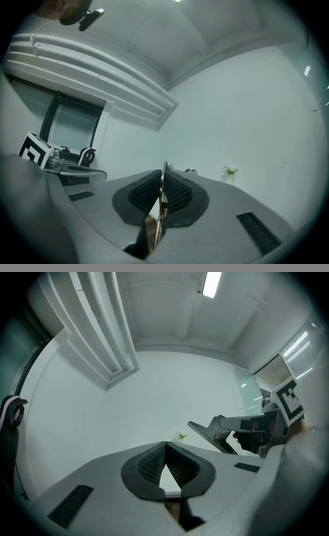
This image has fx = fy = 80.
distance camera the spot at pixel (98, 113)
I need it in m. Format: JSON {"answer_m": 1.111}
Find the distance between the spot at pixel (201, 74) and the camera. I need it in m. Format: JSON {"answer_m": 1.091}
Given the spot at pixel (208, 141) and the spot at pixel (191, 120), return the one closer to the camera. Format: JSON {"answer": "spot at pixel (208, 141)"}
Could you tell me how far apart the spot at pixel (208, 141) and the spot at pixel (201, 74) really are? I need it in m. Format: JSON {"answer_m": 1.128}
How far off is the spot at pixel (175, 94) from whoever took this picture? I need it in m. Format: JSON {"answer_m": 1.476}
